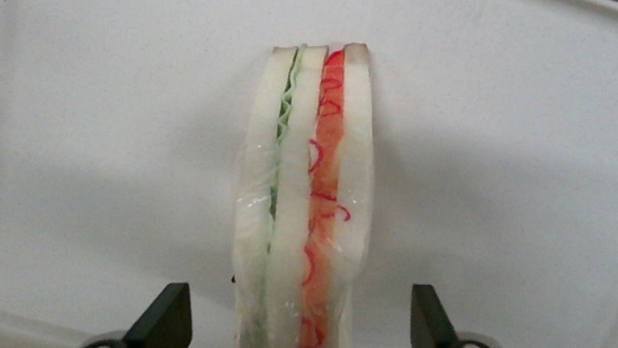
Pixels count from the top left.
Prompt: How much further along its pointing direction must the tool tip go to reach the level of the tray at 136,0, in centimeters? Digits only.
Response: 6.5

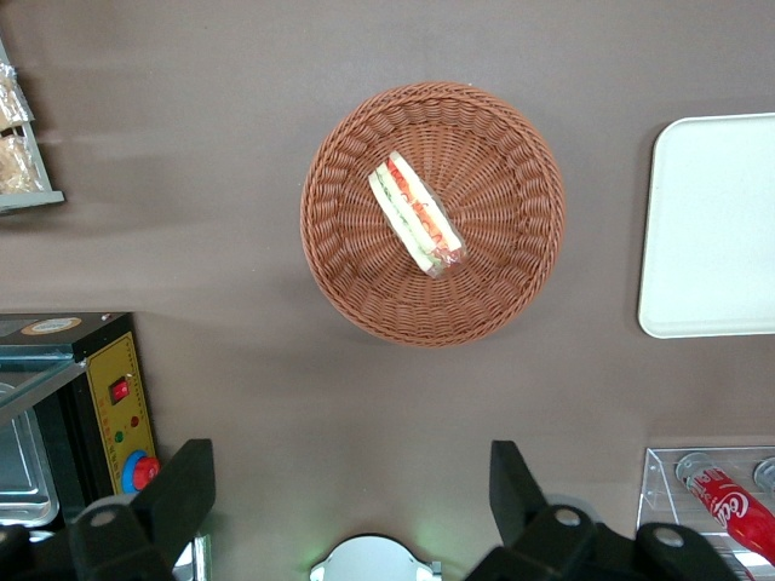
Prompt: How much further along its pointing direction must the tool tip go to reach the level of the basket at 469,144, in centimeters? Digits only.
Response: 40.5

